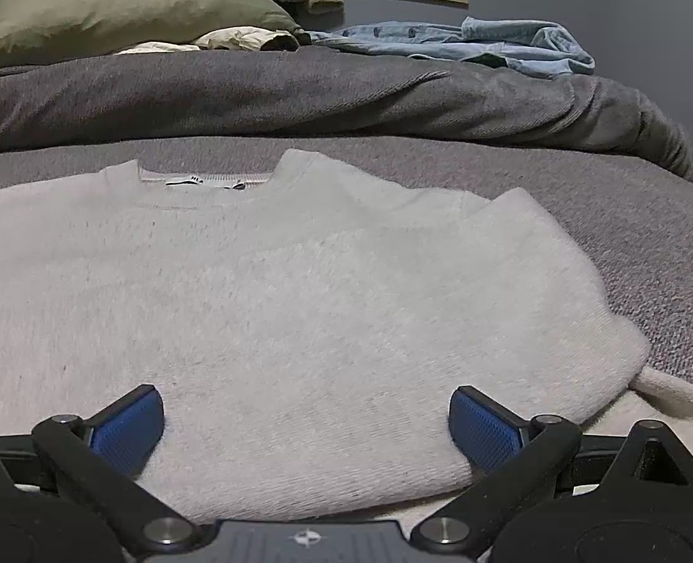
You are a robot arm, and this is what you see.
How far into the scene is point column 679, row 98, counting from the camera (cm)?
Point column 679, row 98 sits about 162.2 cm away.

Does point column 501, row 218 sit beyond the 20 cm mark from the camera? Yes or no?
yes

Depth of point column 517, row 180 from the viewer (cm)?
47.1 cm, roughly.

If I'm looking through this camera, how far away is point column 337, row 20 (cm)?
Approximately 232.4 cm.

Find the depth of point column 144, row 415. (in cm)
That's 12.3 cm.

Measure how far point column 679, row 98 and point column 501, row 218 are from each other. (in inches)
About 81.4 in.

